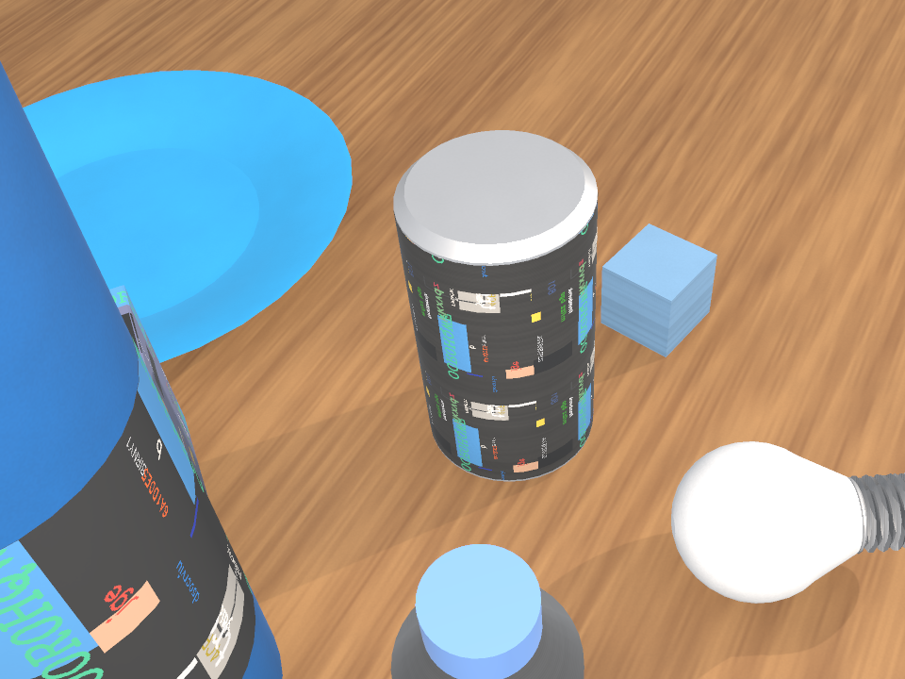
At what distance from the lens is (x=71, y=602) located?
223 mm

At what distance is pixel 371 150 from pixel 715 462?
29.0 centimetres

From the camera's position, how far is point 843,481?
0.327 metres

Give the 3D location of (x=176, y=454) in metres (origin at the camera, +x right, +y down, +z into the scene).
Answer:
(-0.070, 0.029, 0.253)

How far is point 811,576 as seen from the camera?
0.318 m

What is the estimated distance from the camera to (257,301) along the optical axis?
0.442 metres

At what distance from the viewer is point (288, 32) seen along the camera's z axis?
63.8 centimetres

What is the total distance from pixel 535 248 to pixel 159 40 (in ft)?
1.441

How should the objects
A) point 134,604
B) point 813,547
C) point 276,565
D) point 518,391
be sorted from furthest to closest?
point 276,565 > point 518,391 > point 813,547 > point 134,604

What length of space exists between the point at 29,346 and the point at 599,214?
1.135 ft

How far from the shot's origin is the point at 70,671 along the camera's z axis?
23.7 centimetres

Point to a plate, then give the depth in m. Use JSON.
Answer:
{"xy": [196, 192], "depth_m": 0.525}

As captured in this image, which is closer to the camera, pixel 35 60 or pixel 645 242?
pixel 645 242

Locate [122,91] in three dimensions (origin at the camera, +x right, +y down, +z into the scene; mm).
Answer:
(-190, -142, 573)

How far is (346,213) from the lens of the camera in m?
0.509

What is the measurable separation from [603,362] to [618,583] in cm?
10.4

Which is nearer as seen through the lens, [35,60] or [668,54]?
[668,54]

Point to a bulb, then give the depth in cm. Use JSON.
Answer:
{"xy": [779, 520], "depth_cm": 31.0}

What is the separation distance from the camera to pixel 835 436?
1.276 ft
